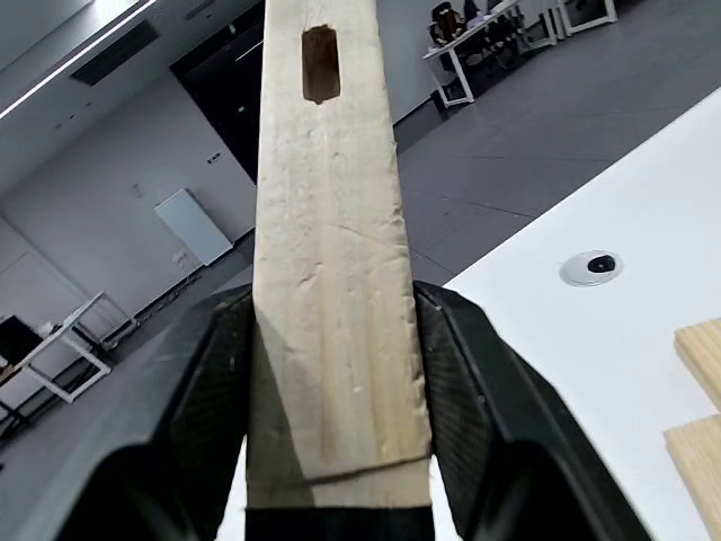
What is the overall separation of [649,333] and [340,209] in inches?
14.07

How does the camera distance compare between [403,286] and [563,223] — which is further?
[563,223]

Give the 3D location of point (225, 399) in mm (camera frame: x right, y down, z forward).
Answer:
(-25, 23, 66)

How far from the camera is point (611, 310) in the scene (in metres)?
0.351

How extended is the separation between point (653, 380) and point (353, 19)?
342 mm

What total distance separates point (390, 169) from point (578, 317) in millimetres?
363

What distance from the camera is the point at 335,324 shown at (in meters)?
0.078

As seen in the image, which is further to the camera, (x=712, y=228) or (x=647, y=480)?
(x=712, y=228)

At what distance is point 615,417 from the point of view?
0.910 ft

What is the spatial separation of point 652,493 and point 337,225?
291mm

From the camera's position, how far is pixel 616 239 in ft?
1.361

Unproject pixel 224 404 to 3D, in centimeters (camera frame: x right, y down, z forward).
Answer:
(-2.5, 2.3, 6.6)

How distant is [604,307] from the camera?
359mm

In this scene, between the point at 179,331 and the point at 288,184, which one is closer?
the point at 179,331

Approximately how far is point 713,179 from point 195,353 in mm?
574

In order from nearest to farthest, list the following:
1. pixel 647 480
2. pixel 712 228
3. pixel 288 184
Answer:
pixel 288 184 → pixel 647 480 → pixel 712 228

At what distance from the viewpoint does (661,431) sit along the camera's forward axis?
251 millimetres

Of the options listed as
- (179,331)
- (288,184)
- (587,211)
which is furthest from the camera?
(587,211)

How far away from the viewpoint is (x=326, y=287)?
8.2 cm

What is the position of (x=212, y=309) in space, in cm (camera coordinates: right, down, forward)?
(-2.9, 0.6, 7.0)

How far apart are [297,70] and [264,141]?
2.8 centimetres

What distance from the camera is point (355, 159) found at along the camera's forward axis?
0.095 meters

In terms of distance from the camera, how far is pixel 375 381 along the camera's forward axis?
73 millimetres
